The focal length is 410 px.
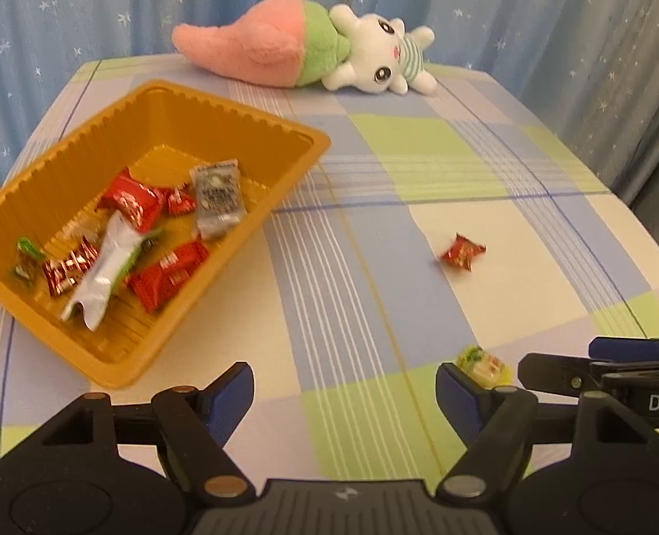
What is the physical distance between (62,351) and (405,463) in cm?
21.7

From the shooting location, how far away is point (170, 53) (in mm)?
639

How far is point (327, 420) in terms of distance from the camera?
25.1 centimetres

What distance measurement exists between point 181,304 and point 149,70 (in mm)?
502

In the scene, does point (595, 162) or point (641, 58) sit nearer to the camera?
point (641, 58)

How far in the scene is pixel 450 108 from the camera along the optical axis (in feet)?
1.90

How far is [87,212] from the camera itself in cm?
32.8

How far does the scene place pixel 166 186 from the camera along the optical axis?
1.191 feet

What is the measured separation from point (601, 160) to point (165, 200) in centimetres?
140.1

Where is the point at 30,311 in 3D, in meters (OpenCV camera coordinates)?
(-0.177, 0.026, 0.192)

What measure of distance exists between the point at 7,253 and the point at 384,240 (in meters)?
0.33

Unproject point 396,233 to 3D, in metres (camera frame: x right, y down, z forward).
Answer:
(0.063, -0.032, 0.376)

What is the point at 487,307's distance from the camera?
0.33 m

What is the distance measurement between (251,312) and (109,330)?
0.11 meters

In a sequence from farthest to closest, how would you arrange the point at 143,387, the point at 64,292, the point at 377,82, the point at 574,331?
the point at 377,82, the point at 574,331, the point at 64,292, the point at 143,387

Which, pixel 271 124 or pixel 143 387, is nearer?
pixel 143 387

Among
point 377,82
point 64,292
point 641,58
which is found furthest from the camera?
point 641,58

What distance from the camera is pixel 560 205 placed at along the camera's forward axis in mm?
461

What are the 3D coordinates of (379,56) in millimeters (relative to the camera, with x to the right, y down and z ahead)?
(67, -293, 510)

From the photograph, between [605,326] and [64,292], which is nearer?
[64,292]

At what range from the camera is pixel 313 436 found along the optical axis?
0.24 m

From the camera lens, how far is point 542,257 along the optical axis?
389 mm

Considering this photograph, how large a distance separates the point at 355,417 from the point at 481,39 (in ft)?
2.66
